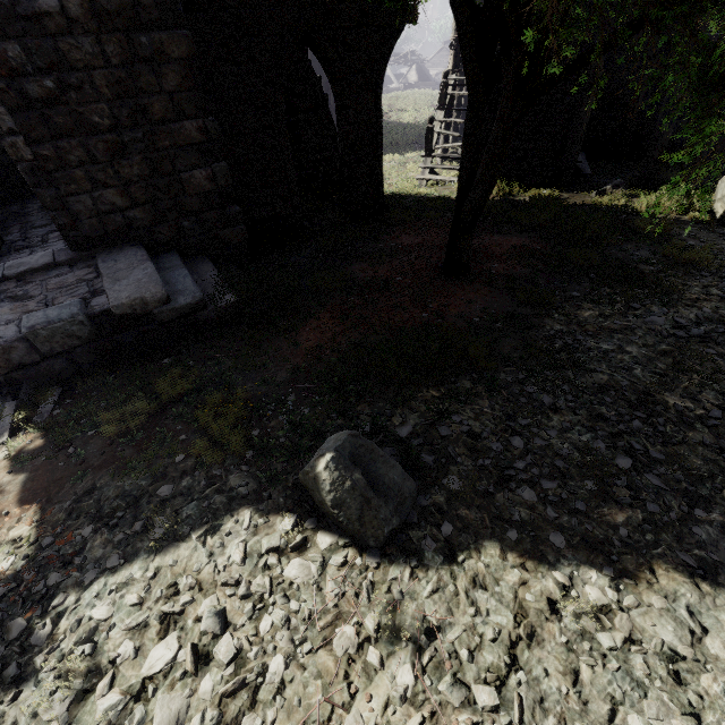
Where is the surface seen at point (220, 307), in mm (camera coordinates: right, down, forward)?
(-2574, -995, 6562)

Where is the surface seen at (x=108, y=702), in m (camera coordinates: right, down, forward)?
(-1.84, 2.47, 2.62)

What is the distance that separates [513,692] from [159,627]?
279 centimetres

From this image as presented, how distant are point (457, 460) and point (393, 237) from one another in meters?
7.33

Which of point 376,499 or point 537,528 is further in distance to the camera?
point 537,528

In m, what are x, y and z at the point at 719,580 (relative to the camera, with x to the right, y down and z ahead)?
(2.97, 1.81, 3.01)

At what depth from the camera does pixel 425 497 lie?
372cm

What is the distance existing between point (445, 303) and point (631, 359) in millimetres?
3028

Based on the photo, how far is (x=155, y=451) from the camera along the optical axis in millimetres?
4492

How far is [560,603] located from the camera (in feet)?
9.67

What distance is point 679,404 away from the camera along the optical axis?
14.8ft

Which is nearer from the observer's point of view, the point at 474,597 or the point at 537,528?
the point at 474,597

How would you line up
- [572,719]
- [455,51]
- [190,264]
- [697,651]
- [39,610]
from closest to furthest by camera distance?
[572,719] → [697,651] → [39,610] → [190,264] → [455,51]

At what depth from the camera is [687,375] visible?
4.98m

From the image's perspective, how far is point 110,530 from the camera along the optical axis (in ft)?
12.3

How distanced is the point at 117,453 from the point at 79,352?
2277 mm

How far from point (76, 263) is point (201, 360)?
3.41 metres

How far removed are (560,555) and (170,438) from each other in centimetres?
448

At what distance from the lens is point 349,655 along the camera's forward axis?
2764 millimetres

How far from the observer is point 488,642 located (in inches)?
109

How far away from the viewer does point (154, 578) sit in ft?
10.9

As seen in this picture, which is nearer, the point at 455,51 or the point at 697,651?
the point at 697,651

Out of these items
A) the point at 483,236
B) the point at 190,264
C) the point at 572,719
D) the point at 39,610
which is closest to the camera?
the point at 572,719
